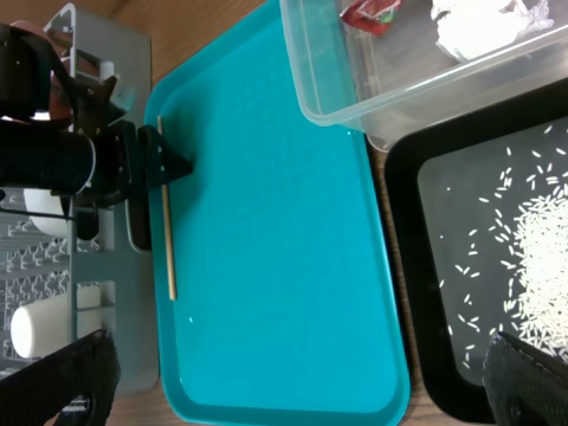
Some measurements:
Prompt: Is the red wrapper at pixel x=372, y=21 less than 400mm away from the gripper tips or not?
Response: Yes

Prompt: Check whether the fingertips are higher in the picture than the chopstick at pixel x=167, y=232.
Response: No.

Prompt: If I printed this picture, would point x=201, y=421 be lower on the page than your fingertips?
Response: Yes.

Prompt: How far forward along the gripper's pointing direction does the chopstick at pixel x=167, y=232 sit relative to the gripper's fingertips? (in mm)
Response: About 350mm.

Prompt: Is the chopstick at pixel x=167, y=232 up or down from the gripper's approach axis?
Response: It's down in the gripper's frame.

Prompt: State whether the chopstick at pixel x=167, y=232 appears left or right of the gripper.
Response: The answer is left.

